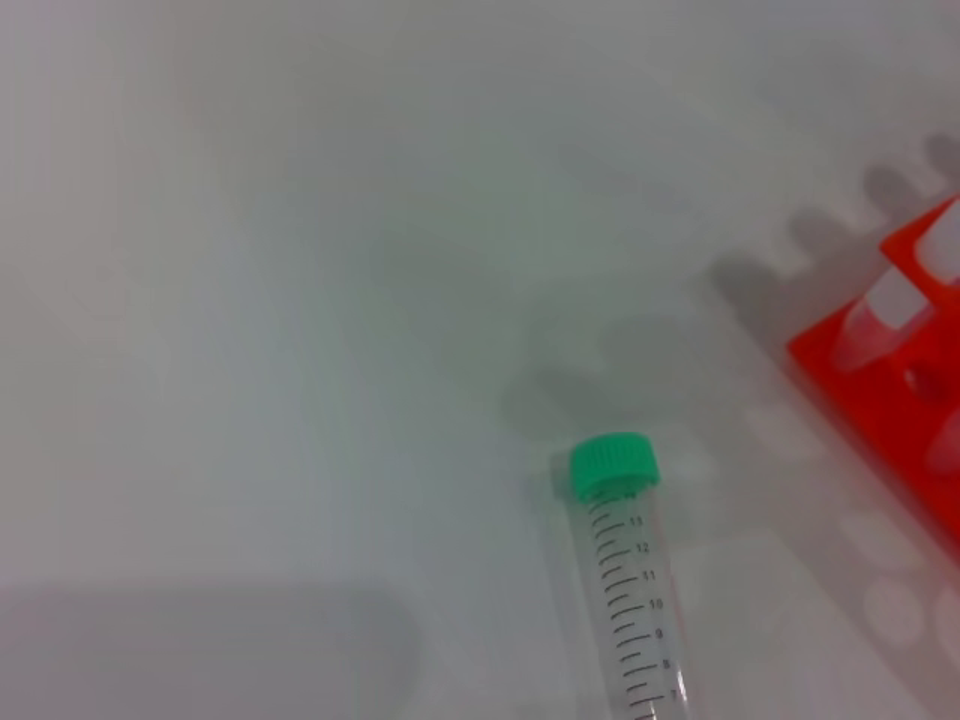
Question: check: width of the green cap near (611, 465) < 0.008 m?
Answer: No.

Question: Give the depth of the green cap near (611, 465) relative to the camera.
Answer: 20.8 cm.

